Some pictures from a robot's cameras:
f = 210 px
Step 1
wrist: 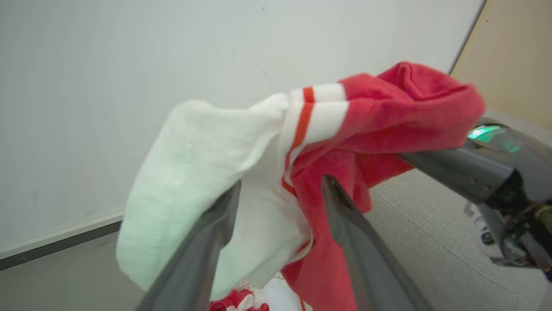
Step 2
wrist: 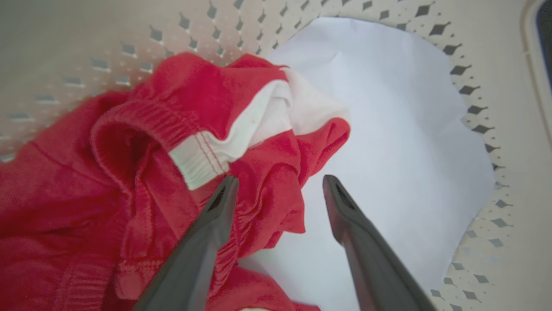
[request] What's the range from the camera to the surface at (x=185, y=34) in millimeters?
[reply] 107 mm.
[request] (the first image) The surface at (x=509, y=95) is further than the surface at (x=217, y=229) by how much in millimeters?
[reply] 808 mm.
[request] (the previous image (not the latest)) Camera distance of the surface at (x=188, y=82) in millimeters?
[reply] 548 mm.
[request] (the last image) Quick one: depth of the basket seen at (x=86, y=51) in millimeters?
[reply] 85 mm.
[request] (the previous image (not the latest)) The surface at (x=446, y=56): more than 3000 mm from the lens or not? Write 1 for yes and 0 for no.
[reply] 0
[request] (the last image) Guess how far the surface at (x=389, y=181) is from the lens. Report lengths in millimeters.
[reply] 161 mm.
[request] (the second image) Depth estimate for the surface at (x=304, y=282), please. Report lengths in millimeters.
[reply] 152 mm.
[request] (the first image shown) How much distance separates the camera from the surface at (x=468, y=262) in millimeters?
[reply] 327 mm.
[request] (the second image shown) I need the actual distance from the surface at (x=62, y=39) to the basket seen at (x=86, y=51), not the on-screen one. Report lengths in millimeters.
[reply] 11 mm.
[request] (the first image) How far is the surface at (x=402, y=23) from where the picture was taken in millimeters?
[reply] 865 mm.
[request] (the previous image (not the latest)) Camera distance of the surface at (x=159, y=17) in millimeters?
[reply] 442 mm.
